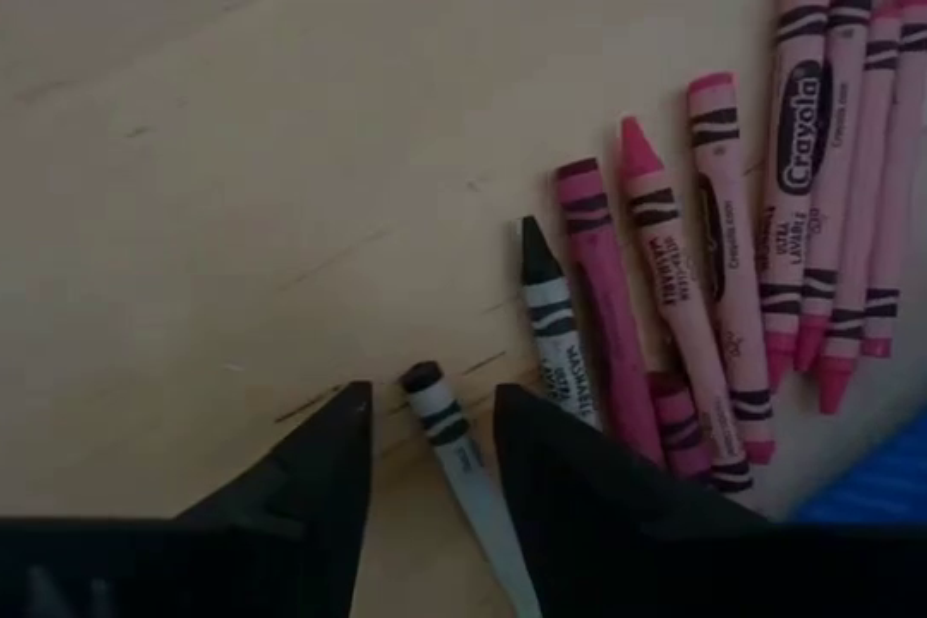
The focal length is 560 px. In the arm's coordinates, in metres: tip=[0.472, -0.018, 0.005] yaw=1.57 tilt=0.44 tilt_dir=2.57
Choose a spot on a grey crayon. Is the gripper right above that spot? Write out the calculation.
Grey crayon: at (455, 464)
Spot straight below the gripper: (438, 411)
Offset right in the picture ≈ 0.003 m
Offset up in the picture ≈ -0.010 m
Picture right, in the arm's axes = (cos(yaw), sin(yaw)) = (cos(1.57), sin(1.57)) = (0.001, 1.000)
Picture up, in the arm's axes = (-sin(yaw), cos(yaw)) = (-1.000, 0.001)
Move = offset right · picture right + offset up · picture up = 0.003 · (0.001, 1.000) + (-0.010) · (-1.000, 0.001) = (0.010, 0.003) m
Goal = tip + move = (0.472, -0.018) + (0.010, 0.003) = (0.482, -0.015) m
Distance to move = √(0.010² + 0.003²) = 0.010 m
Lined up (within 0.02 m)? 0.010 < 0.02, so yes
